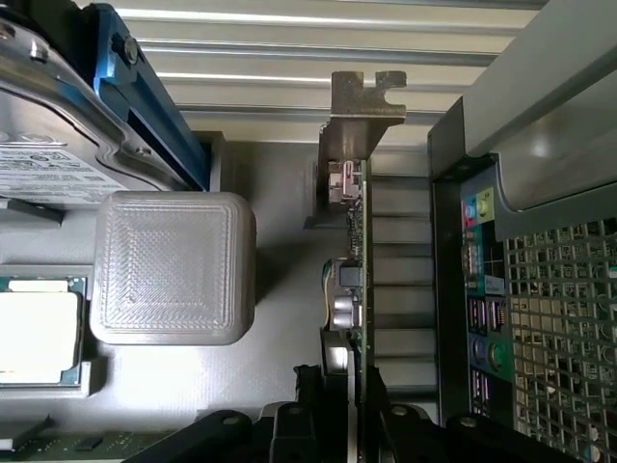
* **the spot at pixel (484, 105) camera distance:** 15.5 cm.
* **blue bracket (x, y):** (153, 105)
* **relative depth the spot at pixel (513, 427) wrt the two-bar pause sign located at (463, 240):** Two-bar pause sign not visible.
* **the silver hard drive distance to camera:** 10.8 cm.
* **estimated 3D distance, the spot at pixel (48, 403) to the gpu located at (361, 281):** 18.1 cm.
